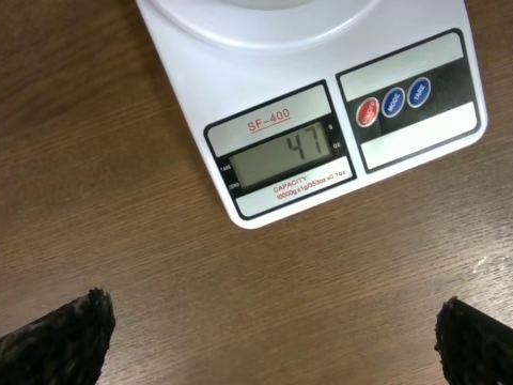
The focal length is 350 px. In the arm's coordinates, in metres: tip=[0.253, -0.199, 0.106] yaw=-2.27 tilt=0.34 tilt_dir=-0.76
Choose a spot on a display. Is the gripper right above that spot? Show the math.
Display: at (296, 149)
Going straight down, the gripper lands at: (275, 226)
Error right in the image ≈ 0.010 m
Error up in the image ≈ 0.047 m
Image right, in the arm's axes = (cos(yaw), sin(yaw)) = (cos(-2.27), sin(-2.27)) = (-0.644, -0.765)
Image up, in the arm's axes = (-sin(yaw), cos(yaw)) = (0.765, -0.644)
Move = error right · image right + error up · image up = 0.010 · (-0.644, -0.765) + 0.047 · (0.765, -0.644) = (0.030, -0.038) m
Goal = tip + move = (0.253, -0.199) + (0.030, -0.038) = (0.283, -0.237) m
Distance to move = √(0.030² + (-0.038)²) = 0.048 m
Lined up (within 0.02 m)? 0.048 ≥ 0.02, so no
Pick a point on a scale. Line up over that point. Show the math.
Scale: at (327, 87)
Going straight down, the gripper lands at: (275, 226)
Error right in the image ≈ 0.025 m
Error up in the image ≈ 0.079 m
Image right, in the arm's axes = (cos(yaw), sin(yaw)) = (cos(-2.27), sin(-2.27)) = (-0.644, -0.765)
Image up, in the arm's axes = (-sin(yaw), cos(yaw)) = (0.765, -0.644)
Move = error right · image right + error up · image up = 0.025 · (-0.644, -0.765) + 0.079 · (0.765, -0.644) = (0.044, -0.070) m
Goal = tip + move = (0.253, -0.199) + (0.044, -0.070) = (0.297, -0.269) m
Distance to move = √(0.044² + (-0.070)²) = 0.083 m
Lined up already (within 0.02 m)? 0.083 ≥ 0.02, so no
